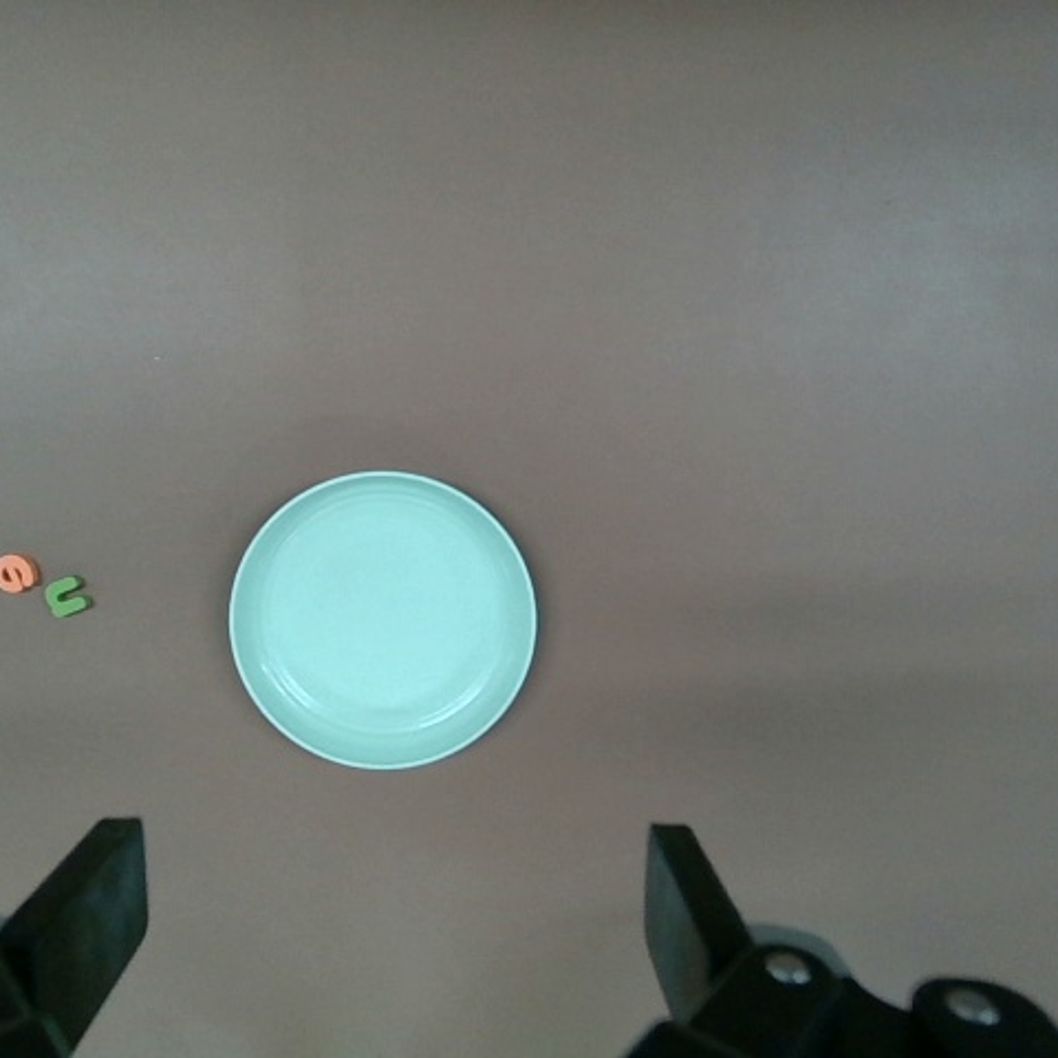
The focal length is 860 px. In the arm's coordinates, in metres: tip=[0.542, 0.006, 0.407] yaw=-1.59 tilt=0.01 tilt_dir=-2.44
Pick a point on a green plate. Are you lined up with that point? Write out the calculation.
Green plate: pixel (386, 618)
Going straight down, the gripper lands at: (432, 547)
Gap right in the image ≈ -0.031 m
Gap up in the image ≈ -0.048 m
Image right, in the arm's axes = (cos(yaw), sin(yaw)) = (cos(-1.59), sin(-1.59)) = (-0.019, -1.000)
Image up, in the arm's axes = (-sin(yaw), cos(yaw)) = (1.000, -0.019)
Move = gap right × image right + gap up × image up = -0.031 × (-0.019, -1.000) + (-0.048) × (1.000, -0.019) = (-0.047, 0.032) m
Goal = tip + move = (0.542, 0.006) + (-0.047, 0.032) = (0.495, 0.038) m
Length of the move = √((-0.047)² + 0.032²) = 0.057 m
Lined up (within 0.02 m)? 0.057 ≥ 0.02, so no
